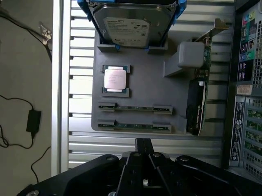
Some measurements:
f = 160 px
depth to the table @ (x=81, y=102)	34cm.
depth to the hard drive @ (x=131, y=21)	21cm.
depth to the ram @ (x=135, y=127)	31cm.
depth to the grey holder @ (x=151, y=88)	33cm.
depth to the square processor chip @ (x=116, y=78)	31cm.
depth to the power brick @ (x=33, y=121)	124cm.
